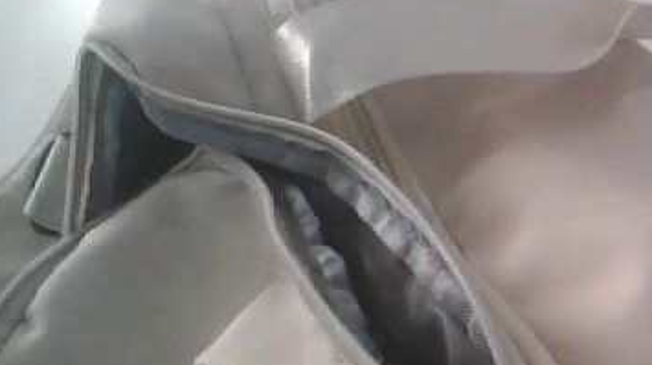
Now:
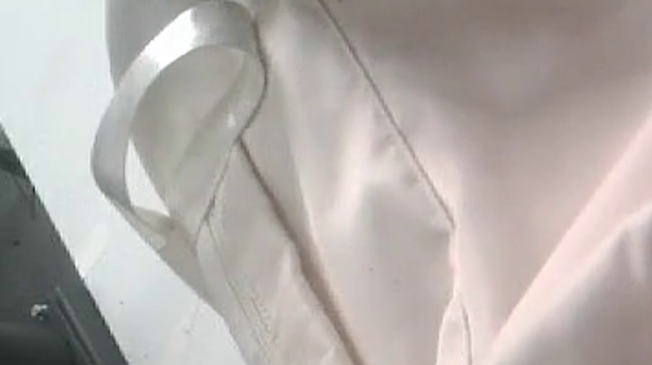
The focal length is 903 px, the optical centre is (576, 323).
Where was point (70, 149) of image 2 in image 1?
out of view
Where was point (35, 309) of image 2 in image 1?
out of view
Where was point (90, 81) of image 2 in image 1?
out of view
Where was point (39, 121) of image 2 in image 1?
out of view
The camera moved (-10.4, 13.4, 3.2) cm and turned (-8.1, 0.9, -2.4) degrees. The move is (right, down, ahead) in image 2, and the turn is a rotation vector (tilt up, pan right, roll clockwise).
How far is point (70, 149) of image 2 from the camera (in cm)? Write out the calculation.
Same point in image 1: out of view, so can't triangulate
Depth by eye ≈ 54.9 cm
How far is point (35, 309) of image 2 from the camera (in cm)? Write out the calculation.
Same point in image 1: out of view, so can't triangulate
Depth by eye ≈ 52.4 cm
